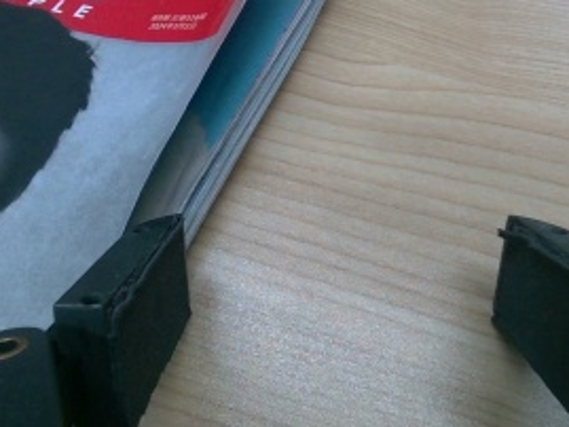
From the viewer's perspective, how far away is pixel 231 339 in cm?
10.4

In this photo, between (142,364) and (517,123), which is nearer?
(142,364)

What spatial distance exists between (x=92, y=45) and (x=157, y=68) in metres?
0.024

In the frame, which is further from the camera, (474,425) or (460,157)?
(460,157)

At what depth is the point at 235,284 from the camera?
4.33 inches

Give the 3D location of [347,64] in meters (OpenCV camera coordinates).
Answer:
(0.020, -0.047, 0.143)

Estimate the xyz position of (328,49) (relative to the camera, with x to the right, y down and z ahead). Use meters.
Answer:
(0.014, -0.052, 0.147)

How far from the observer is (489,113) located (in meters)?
0.132

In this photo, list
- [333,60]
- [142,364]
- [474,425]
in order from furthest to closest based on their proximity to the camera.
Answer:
[333,60], [474,425], [142,364]

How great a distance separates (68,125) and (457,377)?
0.117 metres

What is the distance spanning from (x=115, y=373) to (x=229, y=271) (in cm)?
4.9

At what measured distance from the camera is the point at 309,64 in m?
0.144

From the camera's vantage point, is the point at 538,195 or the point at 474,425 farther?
the point at 538,195

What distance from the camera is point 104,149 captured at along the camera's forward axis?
0.124m

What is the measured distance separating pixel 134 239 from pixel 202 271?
0.032 m

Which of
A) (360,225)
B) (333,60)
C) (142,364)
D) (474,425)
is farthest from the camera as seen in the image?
(333,60)

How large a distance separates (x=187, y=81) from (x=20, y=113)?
4.7 cm

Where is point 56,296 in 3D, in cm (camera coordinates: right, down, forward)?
(-4.5, 1.6, 9.1)

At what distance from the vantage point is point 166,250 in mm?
81

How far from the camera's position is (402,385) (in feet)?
0.319

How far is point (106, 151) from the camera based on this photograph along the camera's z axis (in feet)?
0.404

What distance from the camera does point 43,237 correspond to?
0.097m
